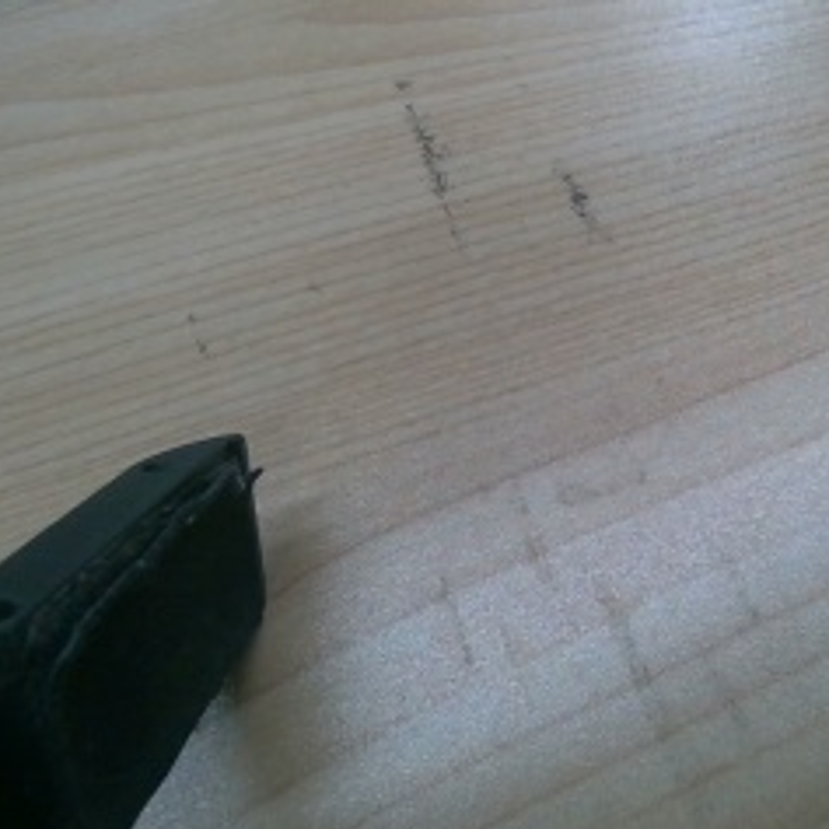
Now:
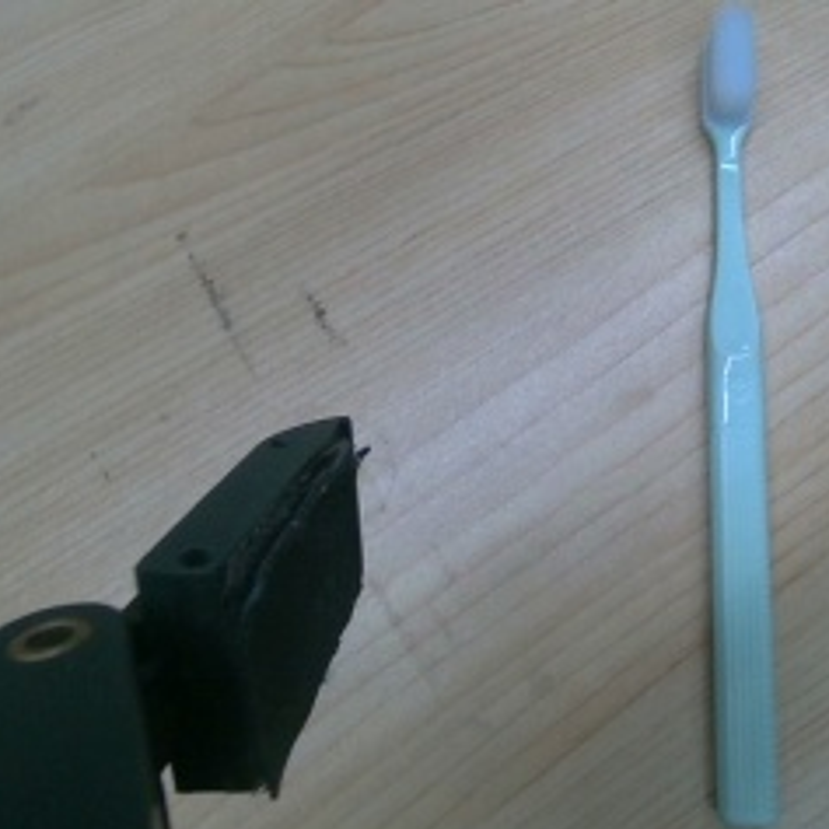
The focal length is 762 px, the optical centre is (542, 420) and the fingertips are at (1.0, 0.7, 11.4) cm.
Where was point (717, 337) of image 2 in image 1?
out of view
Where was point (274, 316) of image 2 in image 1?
[511, 191]
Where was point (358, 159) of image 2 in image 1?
[658, 43]
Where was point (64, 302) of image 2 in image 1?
[220, 130]
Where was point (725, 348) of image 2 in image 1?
out of view
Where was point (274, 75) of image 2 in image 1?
out of view
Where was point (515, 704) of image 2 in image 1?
out of view
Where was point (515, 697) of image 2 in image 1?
out of view
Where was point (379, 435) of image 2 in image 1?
[649, 368]
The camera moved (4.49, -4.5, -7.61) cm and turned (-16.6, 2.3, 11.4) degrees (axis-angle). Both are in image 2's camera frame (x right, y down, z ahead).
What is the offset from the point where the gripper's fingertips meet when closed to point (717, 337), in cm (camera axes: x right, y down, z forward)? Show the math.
Same point in image 1: out of view, so can't triangulate
Estimated depth ≈ 17.6 cm
Right of the camera = (x - centre x) · depth / focal length = (717 - 542) · 17.6 / 762 = 4.0 cm
Down from the camera = (y - centre y) · depth / focal length = (337 - 420) · 17.6 / 762 = -1.9 cm
Offset = (right, down, depth) - fingertips = (4.0, -1.9, 17.6) - (1.0, 0.7, 11.4) = (3.0, -2.6, 6.2) cm
Is that point where the fingertips would close? no
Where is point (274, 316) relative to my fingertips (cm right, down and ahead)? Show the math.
Same point in image 1: (511, 191)
Lens distortion: small
With the camera's turn undone = (511, 191) rotated by (16.6, -2.3, -11.4) degrees = (398, -65)
Parallax in y = -65 - 316 = -381 px
Pixels from centre = -65 - 420 = -485 px
Depth = (focal length · move down - pixels from centre · move ahead) / parallax = (762 · (-4.5) - (-485) · (-7.61)) / (-381) = (-3429 - 3690.85) / (-381) = -7119.85 / (-381) = 18.7 cm
Right of the camera = (x - centre x) · depth / focal length = (274 - 542) · 18.7 / 762 = -6.6 cm
Down from the camera = (y - centre y) · depth / focal length = (316 - 420) · 18.7 / 762 = -2.6 cm
Offset = (right, down, depth) - fingertips = (-6.6, -2.6, 18.7) - (1.0, 0.7, 11.4) = (-7.6, -3.3, 7.3) cm
Is that point where the fingertips would close? no
